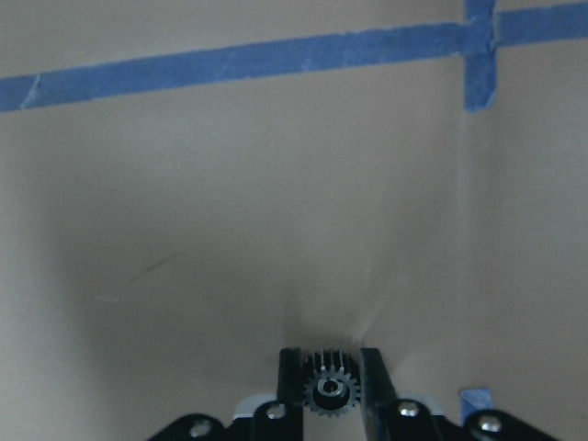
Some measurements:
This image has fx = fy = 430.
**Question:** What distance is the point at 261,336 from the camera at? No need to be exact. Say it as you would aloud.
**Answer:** Sixteen centimetres.

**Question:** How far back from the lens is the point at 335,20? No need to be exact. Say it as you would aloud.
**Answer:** Thirteen centimetres.

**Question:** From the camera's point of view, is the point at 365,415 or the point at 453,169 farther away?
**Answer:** The point at 453,169.

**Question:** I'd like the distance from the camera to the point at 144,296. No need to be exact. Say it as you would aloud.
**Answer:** Fifteen centimetres.

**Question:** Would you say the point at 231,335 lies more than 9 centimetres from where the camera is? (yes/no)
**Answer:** Yes.

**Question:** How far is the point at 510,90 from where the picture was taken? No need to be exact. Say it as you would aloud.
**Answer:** Thirteen centimetres.

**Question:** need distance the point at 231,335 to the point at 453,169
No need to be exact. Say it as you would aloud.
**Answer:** Ten centimetres.

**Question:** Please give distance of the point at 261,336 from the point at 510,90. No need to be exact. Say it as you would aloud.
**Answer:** Twelve centimetres.

